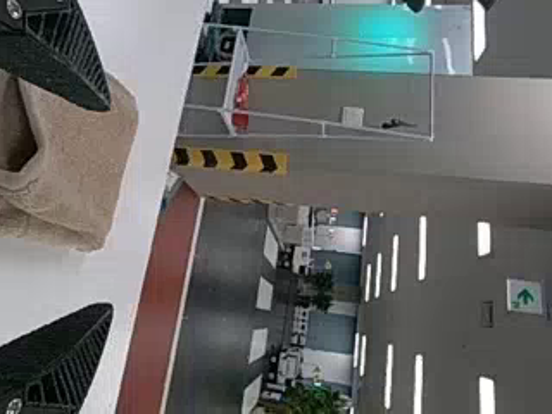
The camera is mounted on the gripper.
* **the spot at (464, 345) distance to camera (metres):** 4.33
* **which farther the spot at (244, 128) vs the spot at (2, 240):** spot at (244, 128)
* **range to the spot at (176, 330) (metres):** 2.98
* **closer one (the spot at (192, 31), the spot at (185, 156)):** spot at (192, 31)
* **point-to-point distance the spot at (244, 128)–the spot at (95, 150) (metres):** 1.88
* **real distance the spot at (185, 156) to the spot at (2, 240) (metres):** 2.15
